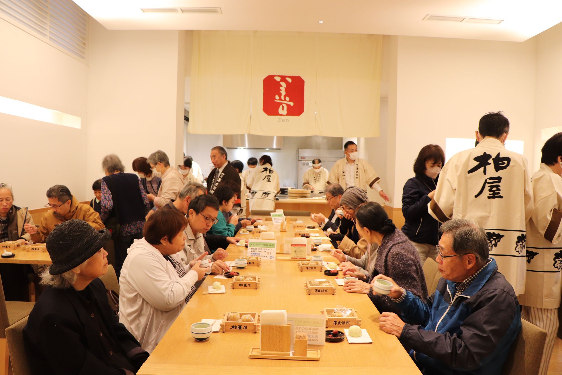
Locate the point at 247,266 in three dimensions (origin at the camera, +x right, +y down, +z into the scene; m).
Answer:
(-0.23, 0.55, 2.82)

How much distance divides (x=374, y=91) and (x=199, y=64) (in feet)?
9.40

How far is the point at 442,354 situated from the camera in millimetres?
1527

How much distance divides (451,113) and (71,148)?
548 centimetres

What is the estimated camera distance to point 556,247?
259 centimetres

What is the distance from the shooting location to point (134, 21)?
5270 millimetres

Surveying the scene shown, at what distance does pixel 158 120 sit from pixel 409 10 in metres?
3.76

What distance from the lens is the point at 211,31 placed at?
6.56m

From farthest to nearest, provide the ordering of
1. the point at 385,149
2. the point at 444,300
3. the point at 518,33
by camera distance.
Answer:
the point at 385,149 > the point at 518,33 > the point at 444,300

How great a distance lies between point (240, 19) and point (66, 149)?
292 centimetres

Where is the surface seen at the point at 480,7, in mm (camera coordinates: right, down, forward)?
(2242, -2023, 4566)

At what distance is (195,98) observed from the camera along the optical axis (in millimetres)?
6562

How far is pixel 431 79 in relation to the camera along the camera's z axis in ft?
19.7

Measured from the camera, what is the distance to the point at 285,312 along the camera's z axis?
4.77 feet

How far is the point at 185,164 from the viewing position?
7812 mm

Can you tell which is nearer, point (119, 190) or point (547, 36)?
point (119, 190)

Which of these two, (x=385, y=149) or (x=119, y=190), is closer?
(x=119, y=190)

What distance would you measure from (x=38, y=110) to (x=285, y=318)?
4.67 metres

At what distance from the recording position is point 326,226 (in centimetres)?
481

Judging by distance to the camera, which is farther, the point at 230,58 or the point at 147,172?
the point at 230,58

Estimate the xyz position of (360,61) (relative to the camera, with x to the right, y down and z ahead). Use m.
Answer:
(1.29, -2.05, 6.61)

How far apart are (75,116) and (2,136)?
5.31 ft

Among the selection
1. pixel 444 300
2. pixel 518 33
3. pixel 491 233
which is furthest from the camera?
pixel 518 33
